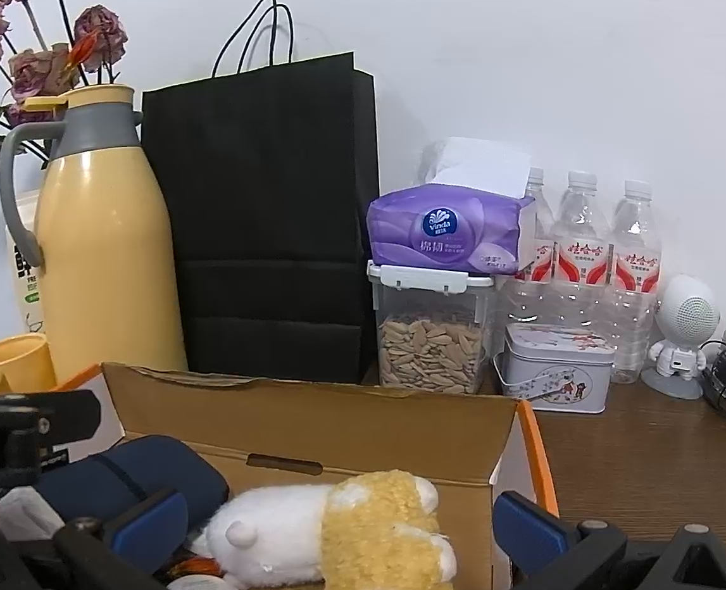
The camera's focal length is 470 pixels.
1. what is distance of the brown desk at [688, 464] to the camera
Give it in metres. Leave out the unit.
0.31
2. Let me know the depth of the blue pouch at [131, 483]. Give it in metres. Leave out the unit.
0.21
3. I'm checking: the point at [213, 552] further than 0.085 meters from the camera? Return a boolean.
true
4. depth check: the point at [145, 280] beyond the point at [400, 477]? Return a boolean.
true
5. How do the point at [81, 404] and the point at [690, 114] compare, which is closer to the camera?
point at [81, 404]
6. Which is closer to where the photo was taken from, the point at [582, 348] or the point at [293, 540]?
point at [293, 540]
